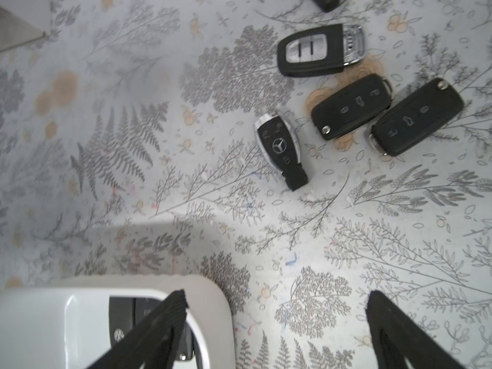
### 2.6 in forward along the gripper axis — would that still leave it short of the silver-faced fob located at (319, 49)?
yes

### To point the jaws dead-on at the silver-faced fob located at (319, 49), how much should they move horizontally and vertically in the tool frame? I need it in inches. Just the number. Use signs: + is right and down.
(1.5, -4.2)

